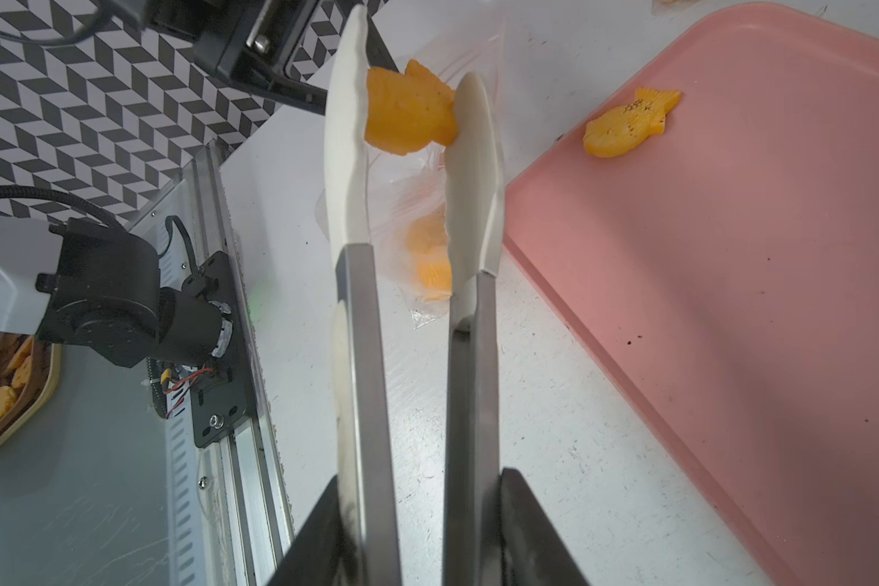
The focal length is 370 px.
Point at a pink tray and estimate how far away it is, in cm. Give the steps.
Location: (714, 253)
Endpoints: (706, 17), (706, 496)
Apparent size = 496 - 17 = 479 px
True size ≈ 29.3 cm
Distance = focal length · true size / apparent size = 370 · 29.3 / 479 = 22.6 cm
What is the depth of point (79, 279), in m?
0.24
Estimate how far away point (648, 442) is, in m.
0.20
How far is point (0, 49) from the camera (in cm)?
40.2
